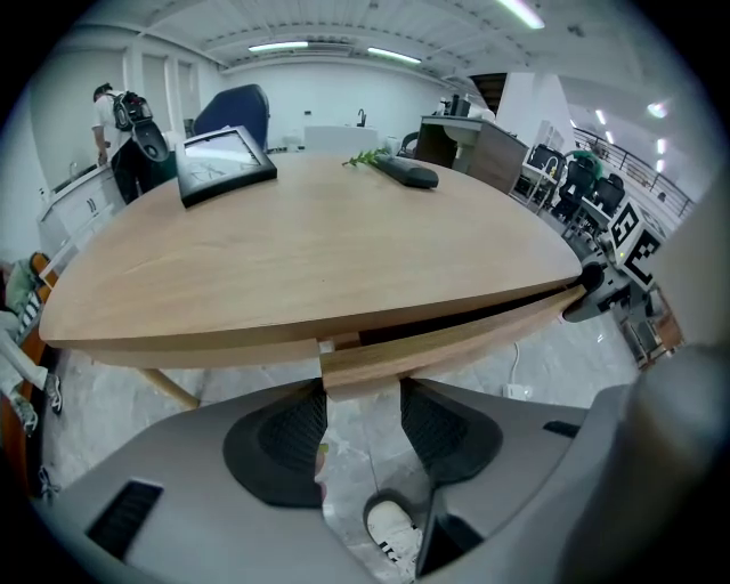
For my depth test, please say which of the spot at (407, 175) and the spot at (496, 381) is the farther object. The spot at (496, 381)
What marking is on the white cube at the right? It has black-and-white square marker patterns.
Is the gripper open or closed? Open
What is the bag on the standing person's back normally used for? Carrying belongings
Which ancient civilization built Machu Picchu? The Inca civilization built Machu Picchu.
